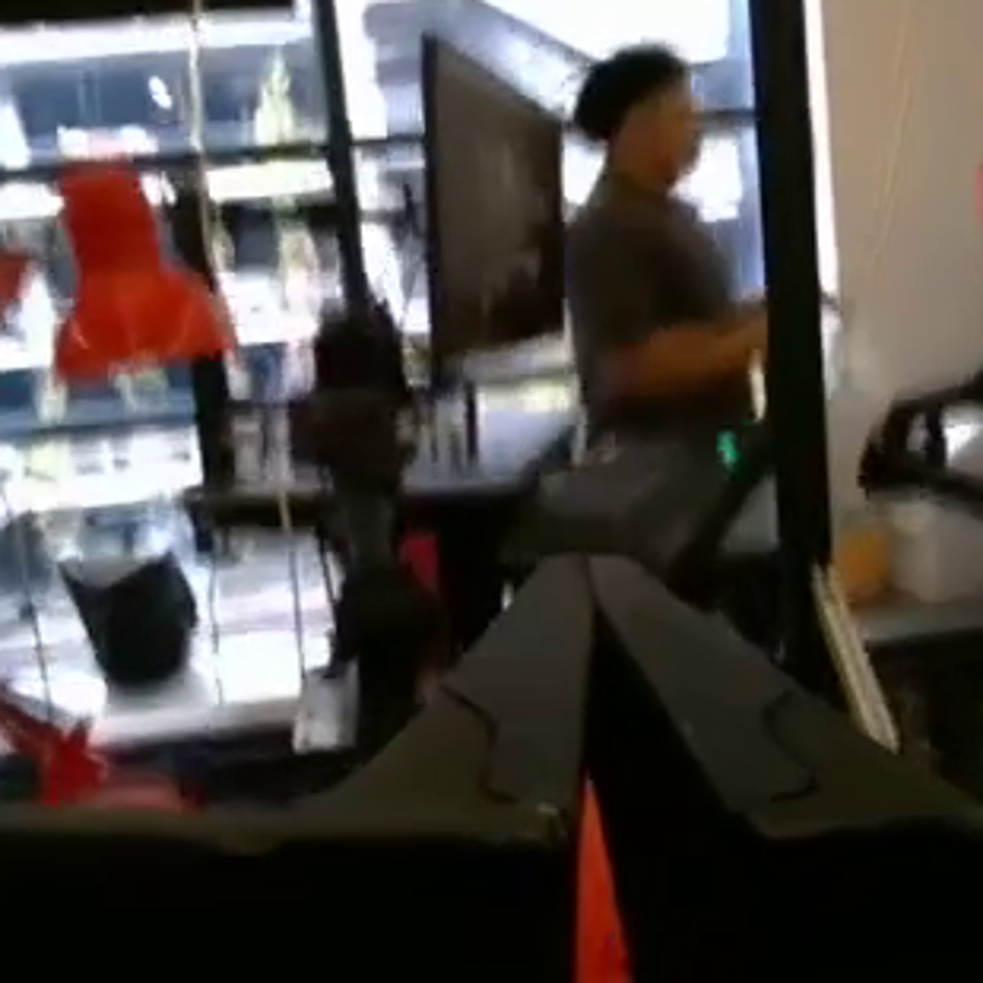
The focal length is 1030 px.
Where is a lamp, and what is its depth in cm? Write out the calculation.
Location: (150, 318)
Edge pixels: (107, 166), (145, 362)
Span in the image = √((145 − 107)² + (362 − 166)²) = 200 px
Real span ≈ 12.9 cm
Distance from the camera = focal length × real span ÷ span in the image = 1030 × 12.9 ÷ 200 = 66.4 cm
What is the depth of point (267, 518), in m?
1.281
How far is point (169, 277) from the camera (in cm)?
69.0
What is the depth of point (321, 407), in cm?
69.4
